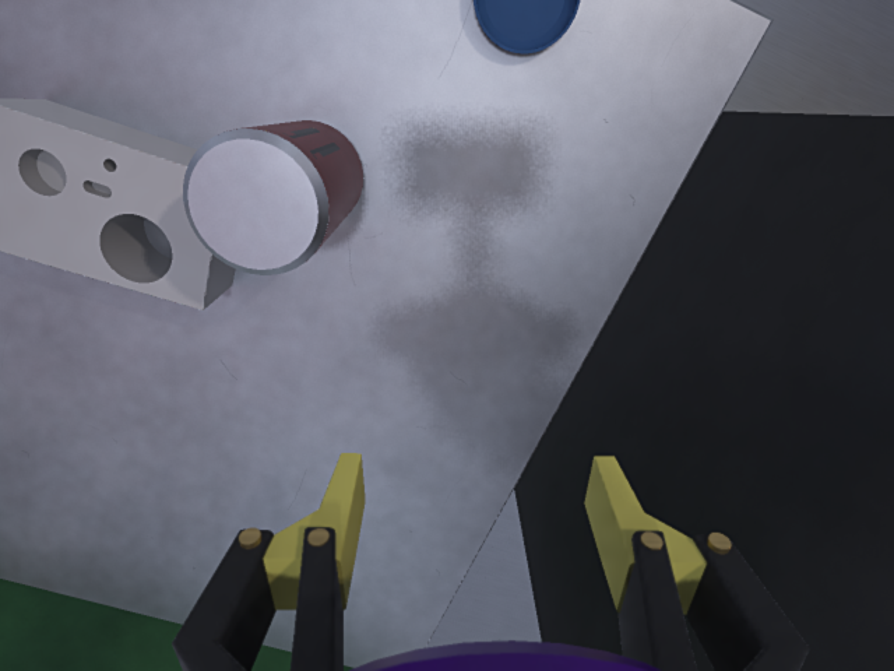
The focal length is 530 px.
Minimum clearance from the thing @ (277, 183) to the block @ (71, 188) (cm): 0.7
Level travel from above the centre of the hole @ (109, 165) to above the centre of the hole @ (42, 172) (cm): 3.9
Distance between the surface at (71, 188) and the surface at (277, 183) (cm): 15.7
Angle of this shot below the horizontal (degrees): 66
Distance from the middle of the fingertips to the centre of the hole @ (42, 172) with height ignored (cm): 24.4
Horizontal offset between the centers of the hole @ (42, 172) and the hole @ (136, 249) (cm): 6.1
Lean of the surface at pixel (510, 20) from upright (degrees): 90
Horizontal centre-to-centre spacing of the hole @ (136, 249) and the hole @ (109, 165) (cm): 4.8
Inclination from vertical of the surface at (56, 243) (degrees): 90
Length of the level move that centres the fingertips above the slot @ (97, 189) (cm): 21.4
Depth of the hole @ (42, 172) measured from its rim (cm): 1.5
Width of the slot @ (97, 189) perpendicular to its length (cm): 0.7
